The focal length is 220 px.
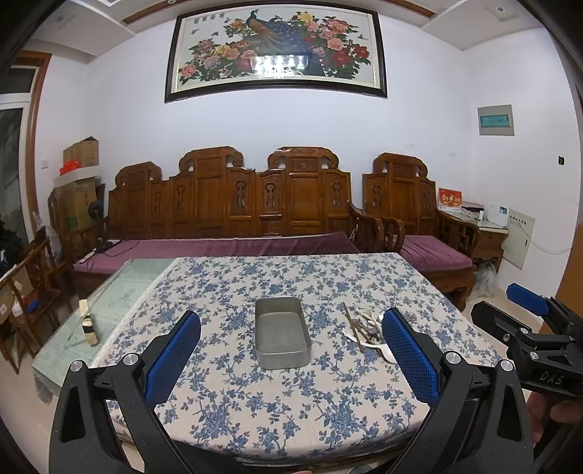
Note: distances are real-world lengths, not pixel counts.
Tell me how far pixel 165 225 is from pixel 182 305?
3.942ft

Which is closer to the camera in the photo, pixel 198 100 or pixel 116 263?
pixel 116 263

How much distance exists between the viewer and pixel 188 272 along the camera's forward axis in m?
0.841

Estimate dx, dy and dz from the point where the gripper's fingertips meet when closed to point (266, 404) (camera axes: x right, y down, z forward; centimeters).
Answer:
(-4.7, 26.4, 22.1)

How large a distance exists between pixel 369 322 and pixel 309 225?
112.8 centimetres

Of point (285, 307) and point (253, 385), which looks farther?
point (285, 307)

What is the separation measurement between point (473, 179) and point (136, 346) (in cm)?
265.1

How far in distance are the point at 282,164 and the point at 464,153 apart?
1738 mm

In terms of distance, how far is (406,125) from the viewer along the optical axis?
148.4 centimetres

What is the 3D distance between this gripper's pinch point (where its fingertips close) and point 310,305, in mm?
559

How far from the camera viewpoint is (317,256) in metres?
1.007

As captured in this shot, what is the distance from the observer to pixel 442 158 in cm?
155.2

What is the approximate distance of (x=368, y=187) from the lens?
1.618 meters

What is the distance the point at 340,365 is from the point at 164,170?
1.833 meters

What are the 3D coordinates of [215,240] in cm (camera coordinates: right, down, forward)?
(-53.6, -5.7, 152.6)

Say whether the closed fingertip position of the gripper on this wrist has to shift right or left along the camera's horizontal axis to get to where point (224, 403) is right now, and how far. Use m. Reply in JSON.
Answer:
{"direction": "left", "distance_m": 0.129}

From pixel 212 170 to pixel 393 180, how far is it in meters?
1.407

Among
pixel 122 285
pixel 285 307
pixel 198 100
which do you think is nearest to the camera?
pixel 285 307

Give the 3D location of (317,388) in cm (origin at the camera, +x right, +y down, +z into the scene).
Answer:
(5.3, 28.4, 38.8)

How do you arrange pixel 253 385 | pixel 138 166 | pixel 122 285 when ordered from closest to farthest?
1. pixel 253 385
2. pixel 122 285
3. pixel 138 166

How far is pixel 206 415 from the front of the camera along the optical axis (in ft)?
1.021

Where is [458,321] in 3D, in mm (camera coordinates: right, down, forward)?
(519, 228, 525)

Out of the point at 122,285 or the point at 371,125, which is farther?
the point at 371,125

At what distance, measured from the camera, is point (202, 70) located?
126.8 cm

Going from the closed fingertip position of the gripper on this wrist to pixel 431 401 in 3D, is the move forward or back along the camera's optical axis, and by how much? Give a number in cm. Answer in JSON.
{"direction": "back", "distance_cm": 7.5}

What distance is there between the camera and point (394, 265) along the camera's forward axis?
0.902 metres

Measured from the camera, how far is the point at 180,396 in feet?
1.127
